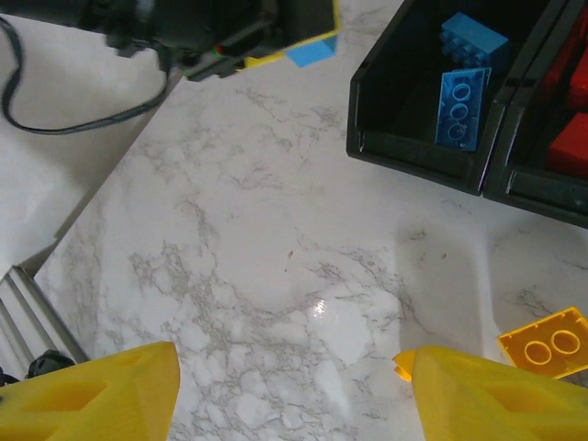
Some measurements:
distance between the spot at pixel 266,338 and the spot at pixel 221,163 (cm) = 22.8
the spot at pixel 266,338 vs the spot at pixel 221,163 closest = spot at pixel 266,338
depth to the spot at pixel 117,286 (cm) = 43.4
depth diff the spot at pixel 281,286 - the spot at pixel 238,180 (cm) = -8.7
